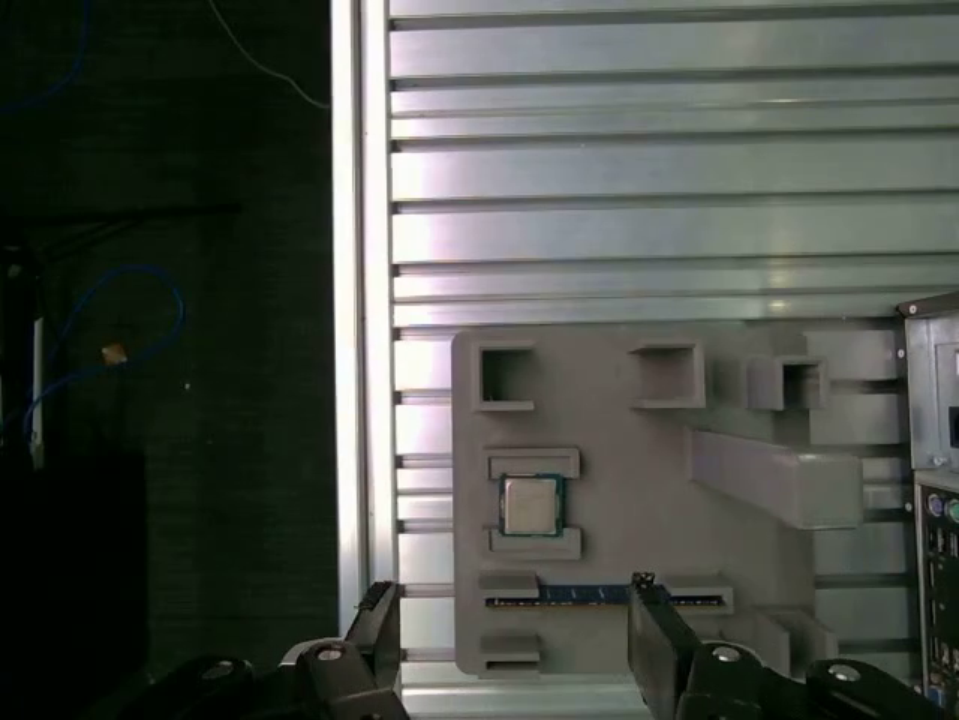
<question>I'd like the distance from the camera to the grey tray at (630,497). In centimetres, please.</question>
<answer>It's about 35.9 centimetres away.</answer>
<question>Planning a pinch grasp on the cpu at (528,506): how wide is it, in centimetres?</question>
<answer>Roughly 3.8 centimetres.</answer>
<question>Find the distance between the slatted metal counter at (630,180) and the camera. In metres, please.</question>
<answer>It's about 0.372 metres away.</answer>
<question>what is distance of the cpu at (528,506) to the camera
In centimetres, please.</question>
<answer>Its depth is about 34.6 centimetres.</answer>
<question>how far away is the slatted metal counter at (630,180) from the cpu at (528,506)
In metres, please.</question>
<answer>I'd say 0.211 metres.</answer>
